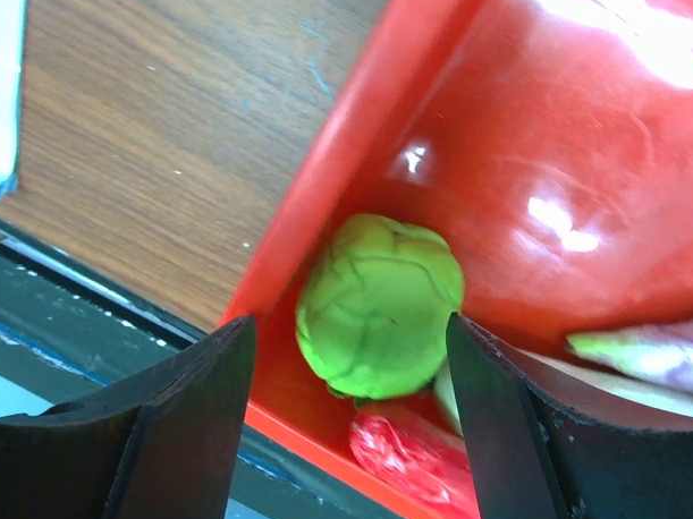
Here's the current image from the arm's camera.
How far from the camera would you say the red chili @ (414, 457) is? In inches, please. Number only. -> 6
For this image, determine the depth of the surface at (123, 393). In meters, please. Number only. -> 0.08
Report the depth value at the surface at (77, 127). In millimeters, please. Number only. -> 227
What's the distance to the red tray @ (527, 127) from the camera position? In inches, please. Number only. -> 7
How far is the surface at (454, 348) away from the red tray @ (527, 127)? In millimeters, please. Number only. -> 94
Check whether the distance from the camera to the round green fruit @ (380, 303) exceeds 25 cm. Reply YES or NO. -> NO
